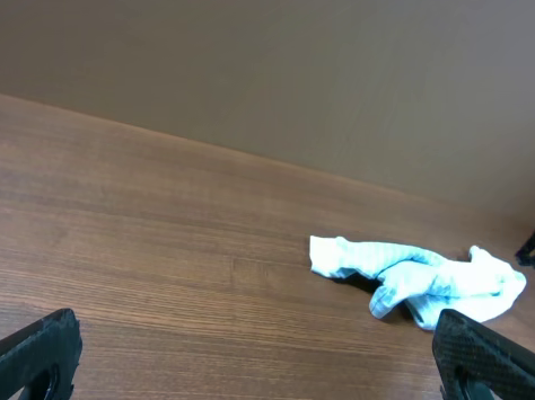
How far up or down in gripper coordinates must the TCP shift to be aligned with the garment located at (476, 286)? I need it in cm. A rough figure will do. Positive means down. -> 19
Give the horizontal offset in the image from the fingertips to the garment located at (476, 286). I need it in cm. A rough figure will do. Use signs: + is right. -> 24
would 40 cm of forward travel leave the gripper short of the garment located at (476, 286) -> no
